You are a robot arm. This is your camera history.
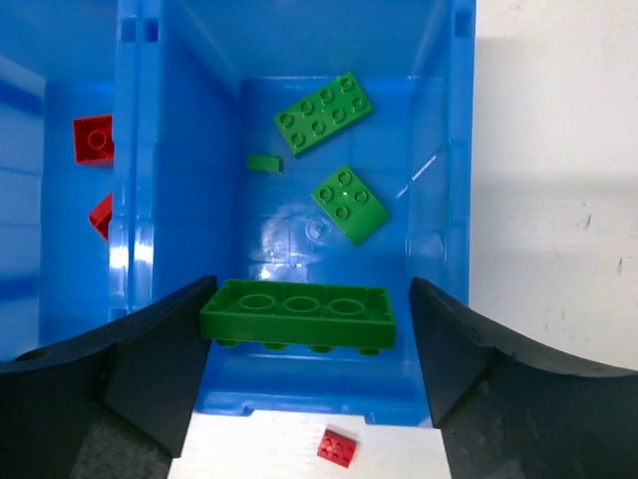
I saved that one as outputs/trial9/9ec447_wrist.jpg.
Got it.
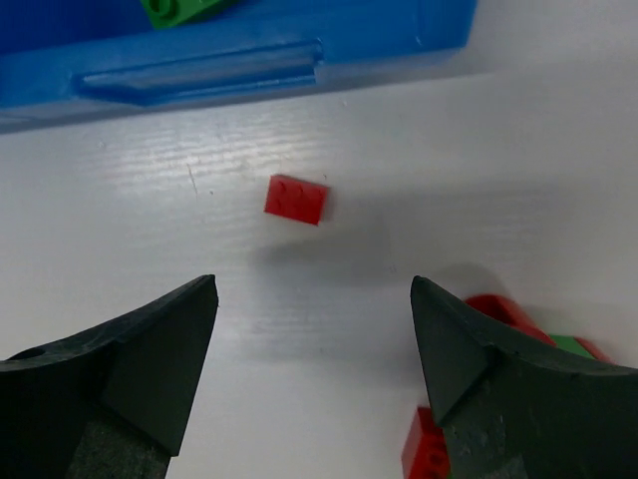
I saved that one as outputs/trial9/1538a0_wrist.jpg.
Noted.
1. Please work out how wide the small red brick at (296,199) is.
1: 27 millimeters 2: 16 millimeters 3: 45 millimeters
2: 16 millimeters
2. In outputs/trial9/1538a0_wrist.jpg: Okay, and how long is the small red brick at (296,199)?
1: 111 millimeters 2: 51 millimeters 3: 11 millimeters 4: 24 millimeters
4: 24 millimeters
